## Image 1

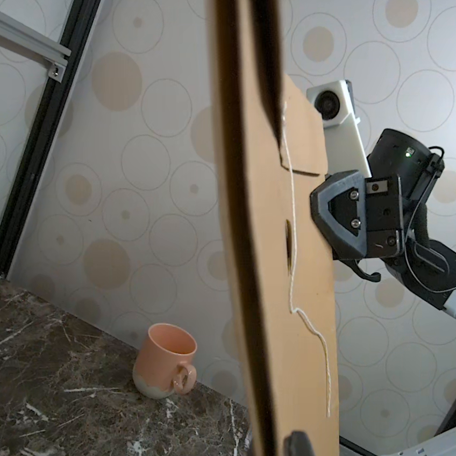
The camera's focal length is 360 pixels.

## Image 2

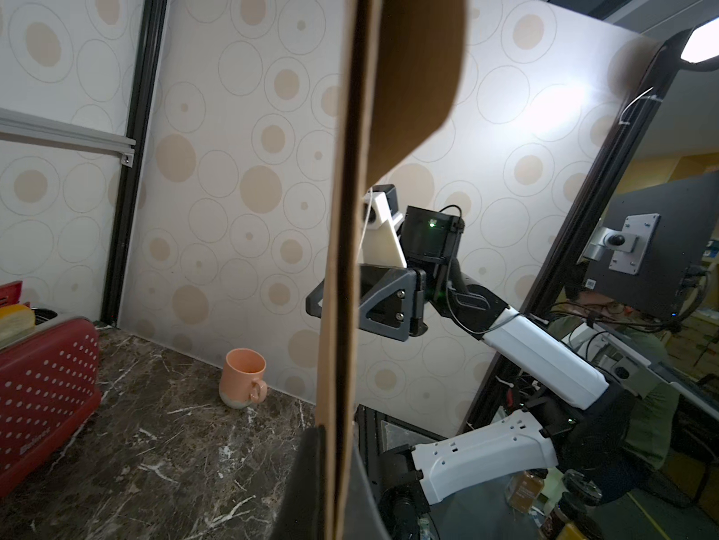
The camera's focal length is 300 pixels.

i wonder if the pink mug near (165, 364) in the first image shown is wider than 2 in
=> yes
